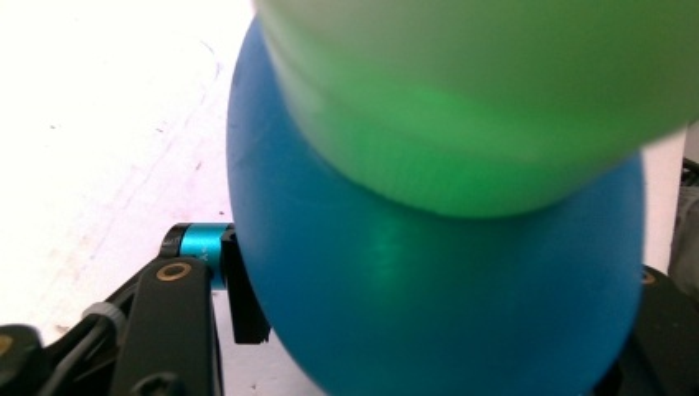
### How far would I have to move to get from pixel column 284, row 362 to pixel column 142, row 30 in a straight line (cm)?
25.9 cm.

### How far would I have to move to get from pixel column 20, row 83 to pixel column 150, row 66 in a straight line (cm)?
8.9 cm.

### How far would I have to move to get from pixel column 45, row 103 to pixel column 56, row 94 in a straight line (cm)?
0.9 cm.

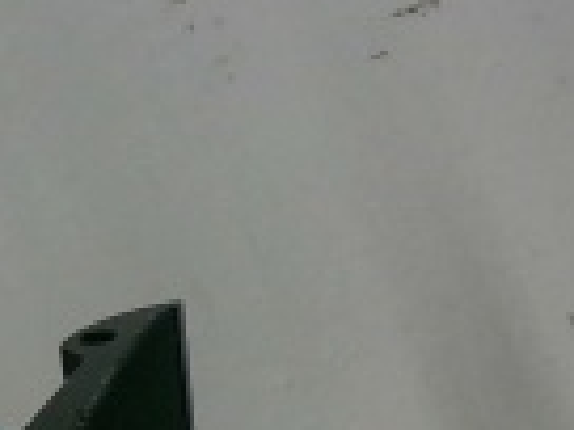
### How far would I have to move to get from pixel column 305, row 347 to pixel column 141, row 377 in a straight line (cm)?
13.9 cm.

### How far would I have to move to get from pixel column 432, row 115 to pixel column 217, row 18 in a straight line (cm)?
6.5 cm.

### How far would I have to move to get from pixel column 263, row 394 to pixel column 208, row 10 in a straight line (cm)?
10.5 cm.

